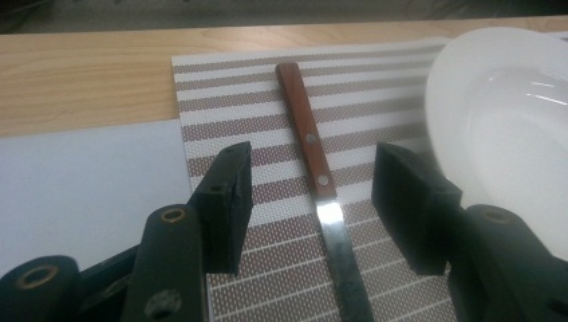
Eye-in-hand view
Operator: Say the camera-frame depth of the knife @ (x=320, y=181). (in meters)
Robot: ~0.174 meters
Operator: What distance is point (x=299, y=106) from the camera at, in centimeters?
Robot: ~18.8 centimeters
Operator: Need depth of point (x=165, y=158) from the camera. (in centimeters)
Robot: ~16.4 centimeters
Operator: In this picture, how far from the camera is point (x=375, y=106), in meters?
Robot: ~0.210 meters
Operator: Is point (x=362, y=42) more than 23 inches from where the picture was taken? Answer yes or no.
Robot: no
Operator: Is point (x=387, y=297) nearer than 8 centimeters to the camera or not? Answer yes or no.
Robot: no
